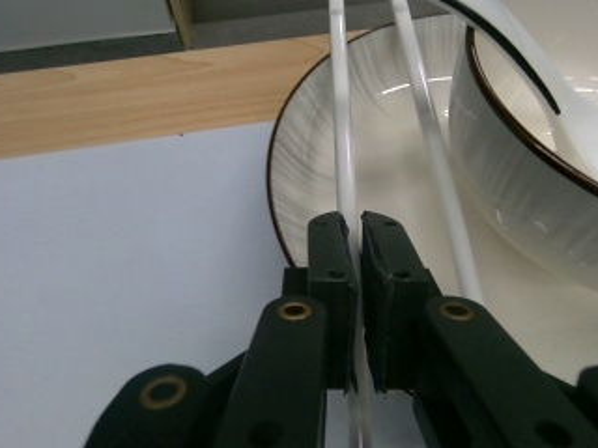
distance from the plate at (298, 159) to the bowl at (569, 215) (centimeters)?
9.1 centimeters

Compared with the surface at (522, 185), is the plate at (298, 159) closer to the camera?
no

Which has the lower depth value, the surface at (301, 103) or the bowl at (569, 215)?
the bowl at (569, 215)

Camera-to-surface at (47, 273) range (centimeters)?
15.7 centimeters

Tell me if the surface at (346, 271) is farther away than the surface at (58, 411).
no

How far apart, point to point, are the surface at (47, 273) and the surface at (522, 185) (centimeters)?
16.4 centimeters

